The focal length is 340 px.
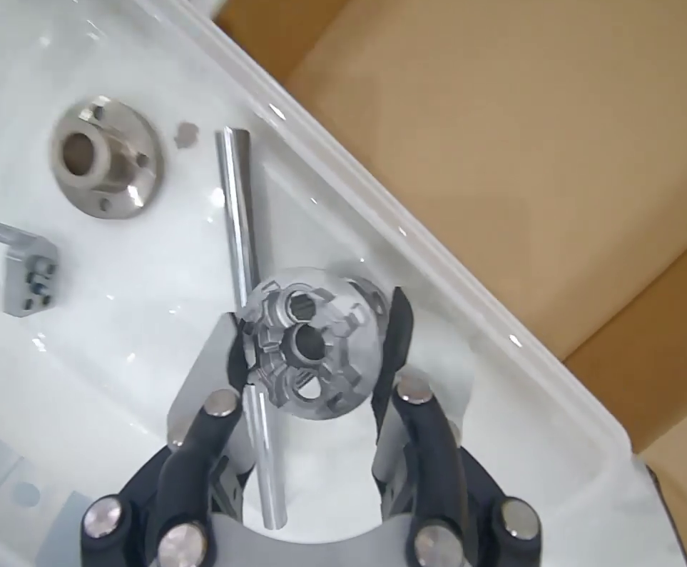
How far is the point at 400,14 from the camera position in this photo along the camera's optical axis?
17.0 cm

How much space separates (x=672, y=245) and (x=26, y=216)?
35.6 centimetres

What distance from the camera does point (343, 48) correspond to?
17.5 cm

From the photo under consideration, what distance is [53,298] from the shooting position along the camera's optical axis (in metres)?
0.185

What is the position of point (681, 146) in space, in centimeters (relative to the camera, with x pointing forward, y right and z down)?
(17.4, 17.7, -7.2)

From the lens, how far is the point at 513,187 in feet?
0.606

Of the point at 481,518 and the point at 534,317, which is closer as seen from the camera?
the point at 481,518

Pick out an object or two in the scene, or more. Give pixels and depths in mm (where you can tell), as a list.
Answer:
- steel rod (236, 209): 163 mm
- clear plastic bin (381, 209)
- small grey bracket (26, 269): 166 mm
- flanged collar (104, 161): 150 mm

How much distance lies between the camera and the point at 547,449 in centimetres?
21.3

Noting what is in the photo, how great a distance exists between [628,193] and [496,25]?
0.111 metres

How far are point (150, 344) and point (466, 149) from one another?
0.208 m

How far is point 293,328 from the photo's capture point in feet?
0.387

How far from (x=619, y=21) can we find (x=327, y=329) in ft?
0.693

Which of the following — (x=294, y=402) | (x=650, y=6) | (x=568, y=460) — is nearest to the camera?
(x=294, y=402)

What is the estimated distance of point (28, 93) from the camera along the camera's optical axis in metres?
0.163

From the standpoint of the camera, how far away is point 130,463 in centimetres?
21.3

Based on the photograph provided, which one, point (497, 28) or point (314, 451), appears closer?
point (497, 28)

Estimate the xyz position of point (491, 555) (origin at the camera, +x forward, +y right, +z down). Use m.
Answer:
(0.064, 0.029, 0.054)
